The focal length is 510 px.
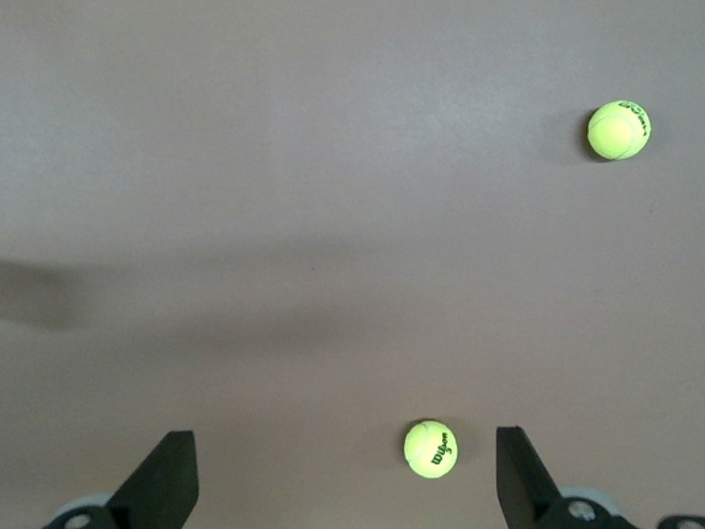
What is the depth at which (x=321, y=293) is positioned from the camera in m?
0.663

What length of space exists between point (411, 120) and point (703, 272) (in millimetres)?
425

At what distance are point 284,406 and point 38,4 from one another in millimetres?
577

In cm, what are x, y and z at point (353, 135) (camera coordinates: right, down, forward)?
(0.1, -15.8, 62.1)

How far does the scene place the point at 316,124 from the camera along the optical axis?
62.1 cm

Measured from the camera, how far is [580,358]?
2.175 ft

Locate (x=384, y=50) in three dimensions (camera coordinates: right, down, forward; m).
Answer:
(0.039, -0.255, 0.599)

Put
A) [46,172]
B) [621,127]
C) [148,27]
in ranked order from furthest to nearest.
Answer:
[46,172], [148,27], [621,127]

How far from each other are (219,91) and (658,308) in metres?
0.620

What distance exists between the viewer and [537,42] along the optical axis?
588mm

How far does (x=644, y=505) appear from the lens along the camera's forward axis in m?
0.701

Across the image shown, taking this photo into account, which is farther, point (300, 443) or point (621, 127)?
point (300, 443)

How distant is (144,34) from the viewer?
610 millimetres

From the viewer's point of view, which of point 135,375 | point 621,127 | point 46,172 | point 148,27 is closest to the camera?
point 621,127

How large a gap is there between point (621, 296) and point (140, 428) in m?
0.664

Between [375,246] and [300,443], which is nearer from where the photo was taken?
[375,246]

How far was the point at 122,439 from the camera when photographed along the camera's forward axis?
0.717 m

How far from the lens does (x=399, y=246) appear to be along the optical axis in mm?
646

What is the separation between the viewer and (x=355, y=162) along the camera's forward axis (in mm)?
628

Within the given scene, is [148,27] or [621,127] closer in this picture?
[621,127]

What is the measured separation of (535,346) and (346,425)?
0.274 m

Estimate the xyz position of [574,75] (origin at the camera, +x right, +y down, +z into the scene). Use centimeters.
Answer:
(26.8, -22.8, 59.3)

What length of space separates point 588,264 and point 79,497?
29.96 inches
